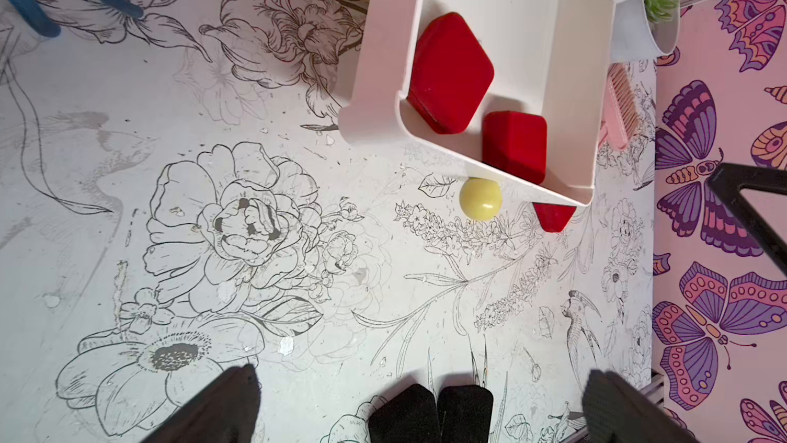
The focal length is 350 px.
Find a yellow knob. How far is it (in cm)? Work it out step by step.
Position in the image: (480, 199)
Edges: (459, 199), (502, 199)
Size in the image = 502 − 459 = 43 px
True size ≈ 2.8 cm
Depth = focal length × true size ÷ size in the image = 350 × 2.8 ÷ 43 = 22.8 cm
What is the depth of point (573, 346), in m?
0.498
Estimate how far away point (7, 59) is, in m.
0.173
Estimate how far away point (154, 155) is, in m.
0.208
